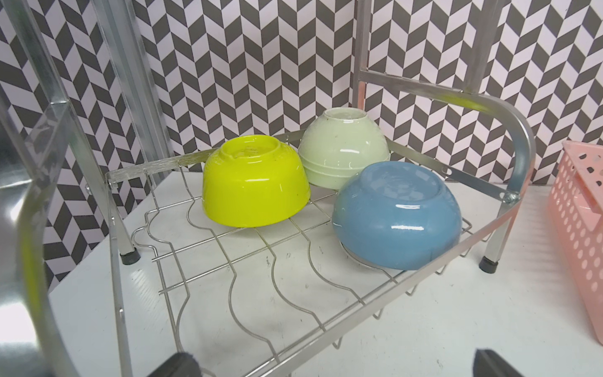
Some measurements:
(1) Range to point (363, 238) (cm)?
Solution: Around 23.2 centimetres.
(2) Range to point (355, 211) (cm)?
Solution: Around 23.9 centimetres.
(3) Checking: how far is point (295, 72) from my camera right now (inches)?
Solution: Around 17.1 inches.
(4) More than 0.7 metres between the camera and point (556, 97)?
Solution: No.
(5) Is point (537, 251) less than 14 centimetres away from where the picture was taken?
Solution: No.
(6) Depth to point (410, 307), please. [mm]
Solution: Around 264 millimetres.
